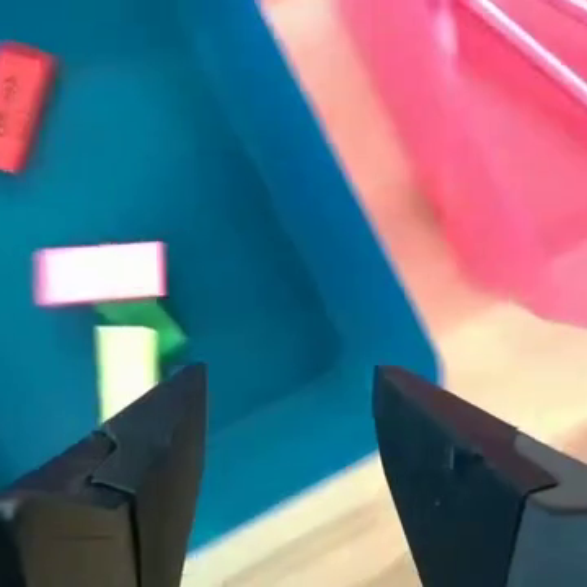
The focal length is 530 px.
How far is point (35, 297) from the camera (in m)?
0.210
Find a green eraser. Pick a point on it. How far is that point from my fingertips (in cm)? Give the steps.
Where the fingertips would meet: pixel (300, 390), depth ≈ 11.0 cm
Green eraser: pixel (141, 312), depth ≈ 20.7 cm
Forward = object depth − fingertip depth = 20.7 − 11.0 = 9.7 cm
Right of the fingertips ≈ -5.4 cm
Down from the fingertips ≈ -1.4 cm
Total distance = √(forward² + right² + down²) = √(9.7² + (-5.4)² + (-1.4)²) = 11.2 cm
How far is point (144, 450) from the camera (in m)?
0.067
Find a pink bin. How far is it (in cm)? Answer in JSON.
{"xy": [576, 235], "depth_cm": 23.3}
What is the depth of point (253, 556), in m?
0.224
